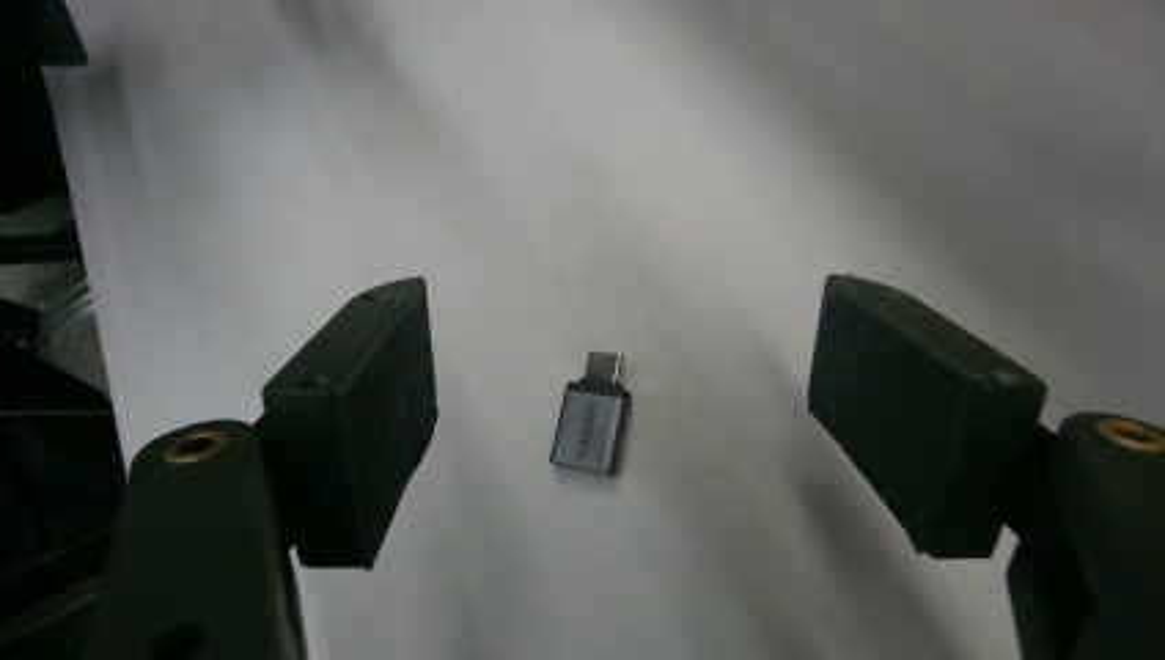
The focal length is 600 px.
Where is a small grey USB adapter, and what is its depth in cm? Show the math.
Position in the image: (597, 400)
Opposite edges: (582, 468), (606, 352)
Size in the image = sqrt((606 - 582)**2 + (468 - 352)**2) = 118 px
Physical size ~ 2.6 cm
Depth = focal length * physical size / size in the image = 600 * 2.6 / 118 = 13.2 cm
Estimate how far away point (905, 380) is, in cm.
8.0
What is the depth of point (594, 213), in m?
0.153
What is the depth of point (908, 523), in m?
0.081
